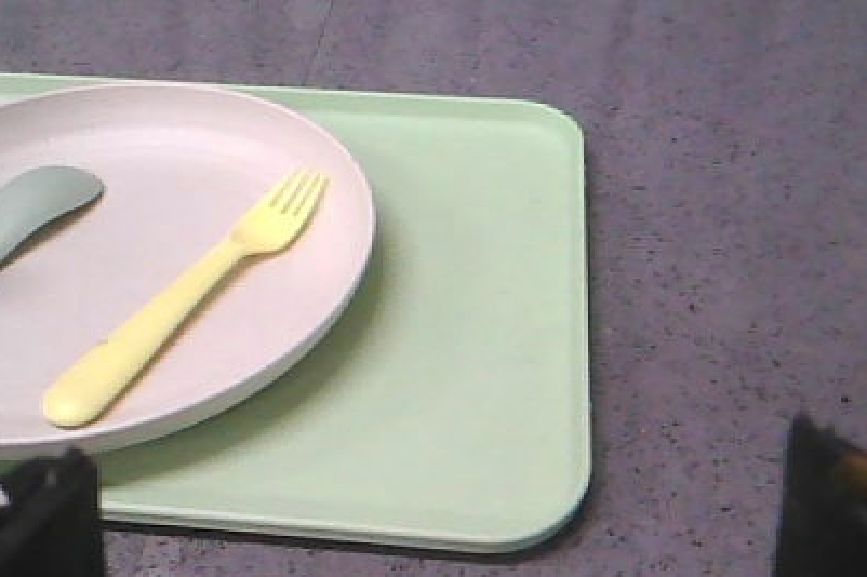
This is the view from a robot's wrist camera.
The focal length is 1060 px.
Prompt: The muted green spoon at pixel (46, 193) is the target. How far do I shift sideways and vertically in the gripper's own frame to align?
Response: It's 0.165 metres left and 0.075 metres down in the gripper's frame.

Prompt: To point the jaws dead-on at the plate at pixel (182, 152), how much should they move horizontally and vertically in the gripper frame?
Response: Aligning the claw with the plate at pixel (182, 152) in gripper coordinates takes 0.115 metres left and 0.070 metres down.

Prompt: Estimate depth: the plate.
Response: Estimated at 0.505 metres.

